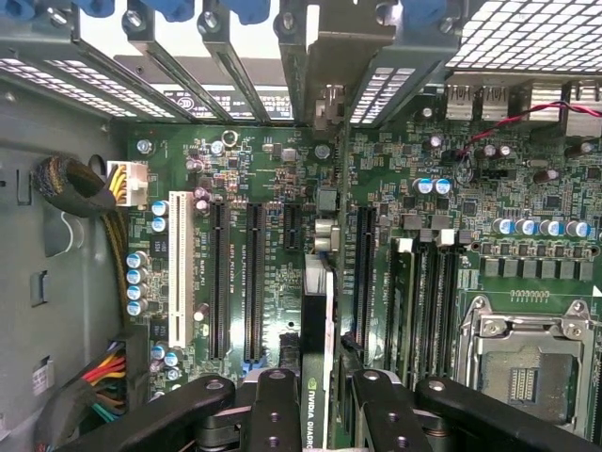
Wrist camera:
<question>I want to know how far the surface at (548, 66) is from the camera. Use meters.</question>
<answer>0.16 meters</answer>
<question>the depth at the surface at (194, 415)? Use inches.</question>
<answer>3 inches</answer>
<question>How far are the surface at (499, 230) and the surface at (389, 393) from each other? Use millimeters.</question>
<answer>146 millimeters</answer>
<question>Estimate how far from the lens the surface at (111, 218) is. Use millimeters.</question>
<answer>200 millimeters</answer>
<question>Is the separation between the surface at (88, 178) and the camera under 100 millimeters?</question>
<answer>no</answer>
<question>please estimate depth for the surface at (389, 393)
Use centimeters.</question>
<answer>9 centimeters</answer>
